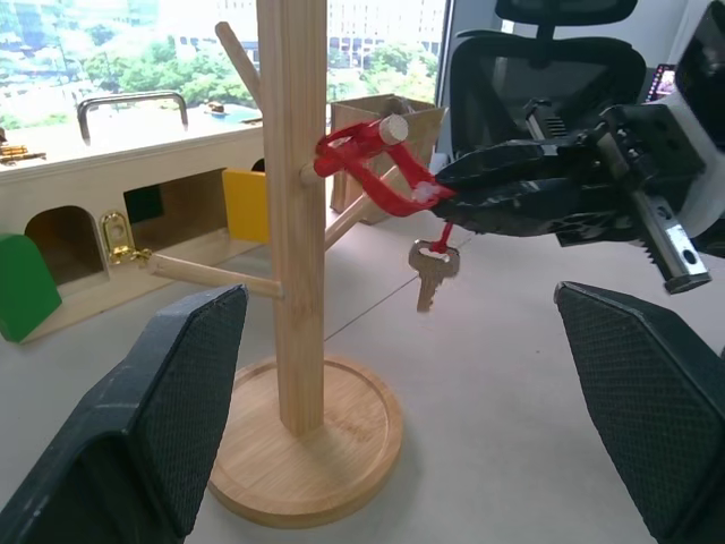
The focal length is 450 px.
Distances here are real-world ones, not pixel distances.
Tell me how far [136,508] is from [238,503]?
18.8 cm

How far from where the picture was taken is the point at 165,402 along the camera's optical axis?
0.208 ft

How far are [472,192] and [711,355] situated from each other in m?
0.120

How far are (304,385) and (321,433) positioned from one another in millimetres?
38

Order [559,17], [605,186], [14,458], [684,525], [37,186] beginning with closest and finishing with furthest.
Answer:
1. [684,525]
2. [605,186]
3. [14,458]
4. [37,186]
5. [559,17]

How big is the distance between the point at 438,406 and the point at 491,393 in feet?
0.139

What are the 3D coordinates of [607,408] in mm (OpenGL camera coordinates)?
(45, -25, -80)

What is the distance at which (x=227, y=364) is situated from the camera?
0.088 m

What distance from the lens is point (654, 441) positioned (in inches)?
2.67

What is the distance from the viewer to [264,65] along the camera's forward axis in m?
0.164

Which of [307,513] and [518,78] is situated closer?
[307,513]

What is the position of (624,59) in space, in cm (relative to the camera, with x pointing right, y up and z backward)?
(50.7, 41.3, -84.9)

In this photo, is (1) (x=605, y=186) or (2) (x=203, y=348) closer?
(2) (x=203, y=348)

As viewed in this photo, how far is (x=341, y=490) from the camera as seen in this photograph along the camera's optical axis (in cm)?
23.6

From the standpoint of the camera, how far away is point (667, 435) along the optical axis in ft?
0.213

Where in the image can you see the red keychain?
(368,170)

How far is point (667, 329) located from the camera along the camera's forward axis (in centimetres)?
6.9

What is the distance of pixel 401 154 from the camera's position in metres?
0.163
